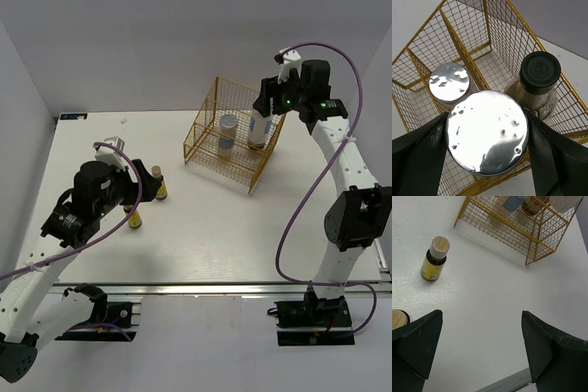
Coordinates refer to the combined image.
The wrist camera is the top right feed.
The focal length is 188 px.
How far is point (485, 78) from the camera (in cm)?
44.9
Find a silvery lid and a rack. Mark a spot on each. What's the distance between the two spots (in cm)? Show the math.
Silvery lid: pixel (487, 132), depth ≈ 12.5 cm
Rack: pixel (415, 103), depth ≈ 44.5 cm
Offset across the image ≈ 18.7 cm
Depth offset = 44.5 - 12.5 = 32.0 cm
Straight-line distance = √(offset across the image² + depth offset²) = √(18.7² + 32.0²) = 37.1 cm
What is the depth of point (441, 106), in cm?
28.7
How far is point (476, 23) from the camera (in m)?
0.489
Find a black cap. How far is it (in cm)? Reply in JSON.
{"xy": [540, 70], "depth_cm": 14.5}
